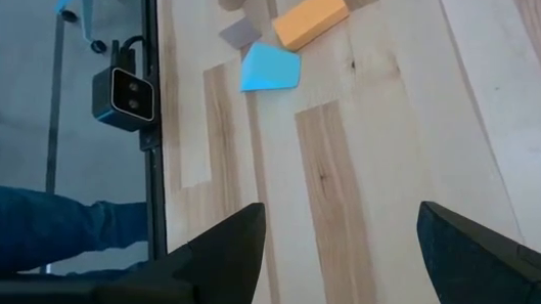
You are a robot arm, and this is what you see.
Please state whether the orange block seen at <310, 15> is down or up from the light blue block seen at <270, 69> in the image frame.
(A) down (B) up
B

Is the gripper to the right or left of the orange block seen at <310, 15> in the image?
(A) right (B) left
A

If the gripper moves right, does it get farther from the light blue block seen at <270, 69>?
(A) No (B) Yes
B

